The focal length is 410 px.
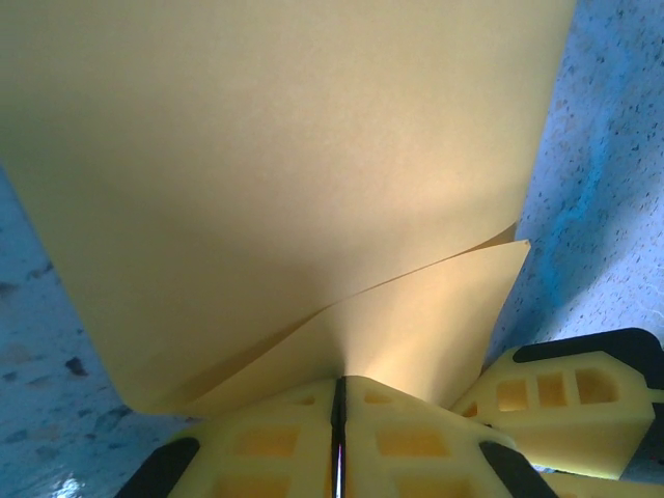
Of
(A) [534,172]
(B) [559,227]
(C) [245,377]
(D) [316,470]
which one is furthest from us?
(B) [559,227]

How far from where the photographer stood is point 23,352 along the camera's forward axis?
0.051m

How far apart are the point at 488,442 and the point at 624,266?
16.6 cm

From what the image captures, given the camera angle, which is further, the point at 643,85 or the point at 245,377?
the point at 643,85

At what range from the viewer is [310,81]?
6.0cm

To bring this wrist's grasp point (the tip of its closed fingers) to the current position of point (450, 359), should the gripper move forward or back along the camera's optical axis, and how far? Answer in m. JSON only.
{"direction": "forward", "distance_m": 0.026}

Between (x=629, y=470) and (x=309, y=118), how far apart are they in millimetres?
138

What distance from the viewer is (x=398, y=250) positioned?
0.282ft

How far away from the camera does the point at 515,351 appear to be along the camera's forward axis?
0.449 ft

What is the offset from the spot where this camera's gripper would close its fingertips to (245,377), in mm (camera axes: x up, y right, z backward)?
(10, -18, 17)

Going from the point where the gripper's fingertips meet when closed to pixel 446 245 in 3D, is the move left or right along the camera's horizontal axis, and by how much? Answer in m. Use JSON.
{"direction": "right", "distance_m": 0.026}

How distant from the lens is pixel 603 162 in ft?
0.415

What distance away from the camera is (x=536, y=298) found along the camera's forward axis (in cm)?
14.0

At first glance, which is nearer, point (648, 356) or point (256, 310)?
point (256, 310)

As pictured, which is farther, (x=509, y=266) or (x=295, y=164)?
(x=509, y=266)

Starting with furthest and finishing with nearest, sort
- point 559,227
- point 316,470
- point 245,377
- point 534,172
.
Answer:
point 559,227 > point 534,172 > point 245,377 > point 316,470

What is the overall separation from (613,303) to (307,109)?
0.204 meters

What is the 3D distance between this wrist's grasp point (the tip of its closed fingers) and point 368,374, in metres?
0.010

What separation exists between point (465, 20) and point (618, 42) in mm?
61

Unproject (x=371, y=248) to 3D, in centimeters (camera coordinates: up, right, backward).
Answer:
(0.0, 0.8, -8.1)

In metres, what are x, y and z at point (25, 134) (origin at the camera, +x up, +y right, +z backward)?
(0.012, -0.034, -0.044)

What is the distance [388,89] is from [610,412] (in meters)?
0.103

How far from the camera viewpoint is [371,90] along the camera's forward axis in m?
0.067

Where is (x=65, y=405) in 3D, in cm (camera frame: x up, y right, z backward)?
(-2.3, -3.8, -5.7)

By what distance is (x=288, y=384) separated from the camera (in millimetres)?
84

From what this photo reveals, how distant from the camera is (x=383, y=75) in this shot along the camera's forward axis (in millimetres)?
67
